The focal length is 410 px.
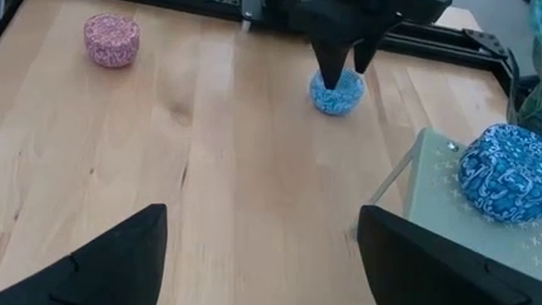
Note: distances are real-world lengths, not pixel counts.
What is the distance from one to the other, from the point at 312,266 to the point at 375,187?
5.18 inches

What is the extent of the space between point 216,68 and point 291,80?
9.9 centimetres

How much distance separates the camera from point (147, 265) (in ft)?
0.28

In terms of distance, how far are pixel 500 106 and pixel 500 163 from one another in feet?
1.40

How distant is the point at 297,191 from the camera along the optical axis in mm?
428

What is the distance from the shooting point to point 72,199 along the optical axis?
349 mm

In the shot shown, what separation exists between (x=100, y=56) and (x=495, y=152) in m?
0.39

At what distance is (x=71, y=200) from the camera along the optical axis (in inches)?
13.70

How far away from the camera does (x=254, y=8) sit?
0.58 m

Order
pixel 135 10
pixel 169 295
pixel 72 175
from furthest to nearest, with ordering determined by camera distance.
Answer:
pixel 135 10 → pixel 72 175 → pixel 169 295

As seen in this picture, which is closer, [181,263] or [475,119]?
[181,263]

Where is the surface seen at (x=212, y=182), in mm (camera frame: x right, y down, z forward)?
(-59, 30, 404)

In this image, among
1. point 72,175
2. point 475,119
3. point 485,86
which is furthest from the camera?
point 485,86

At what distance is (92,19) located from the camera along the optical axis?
1.499ft

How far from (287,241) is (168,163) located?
138 millimetres

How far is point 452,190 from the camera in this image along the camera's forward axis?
0.947ft

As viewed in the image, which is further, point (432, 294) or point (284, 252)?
point (284, 252)

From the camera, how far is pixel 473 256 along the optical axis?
0.08 meters

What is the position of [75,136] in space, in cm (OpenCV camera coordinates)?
(-19.6, -1.6, 39.2)

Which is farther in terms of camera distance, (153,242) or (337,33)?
(337,33)

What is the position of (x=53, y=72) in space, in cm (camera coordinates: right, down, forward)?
(-24.3, -8.9, 43.5)

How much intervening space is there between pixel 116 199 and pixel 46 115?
0.408 ft

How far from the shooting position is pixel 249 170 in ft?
1.41
